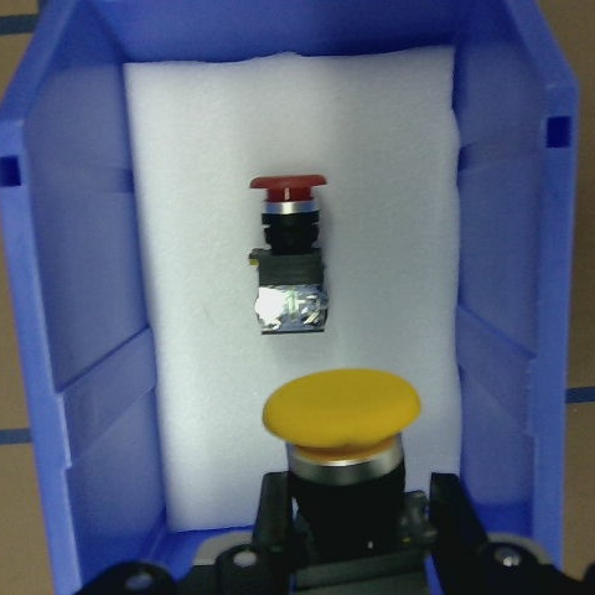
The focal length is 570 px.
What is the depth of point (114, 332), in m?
0.273
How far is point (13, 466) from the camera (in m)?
0.362
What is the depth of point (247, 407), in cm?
32.6
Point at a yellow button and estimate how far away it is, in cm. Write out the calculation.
Position in the image: (343, 409)
Edges: (264, 409), (419, 409)
Apparent size = 419 - 264 = 155 px
Physical size ≈ 4.0 cm
Depth = focal length · physical size / apparent size = 570 · 4.0 / 155 = 14.7 cm
